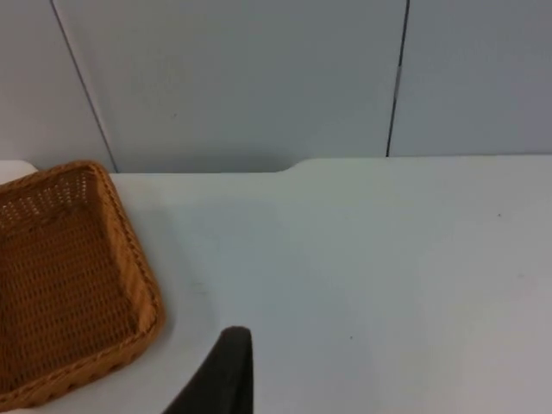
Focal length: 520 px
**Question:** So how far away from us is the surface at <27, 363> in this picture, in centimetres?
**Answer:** 55.1 cm from the camera.

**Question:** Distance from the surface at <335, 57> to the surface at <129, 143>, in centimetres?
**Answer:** Roughly 31.5 cm.

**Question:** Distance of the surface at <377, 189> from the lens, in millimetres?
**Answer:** Close to 700 mm.

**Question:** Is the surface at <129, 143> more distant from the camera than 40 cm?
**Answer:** yes

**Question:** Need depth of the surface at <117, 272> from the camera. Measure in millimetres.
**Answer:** The surface at <117, 272> sits about 622 mm away.

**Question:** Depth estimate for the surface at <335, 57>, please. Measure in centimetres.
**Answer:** Looks like 61.8 cm.

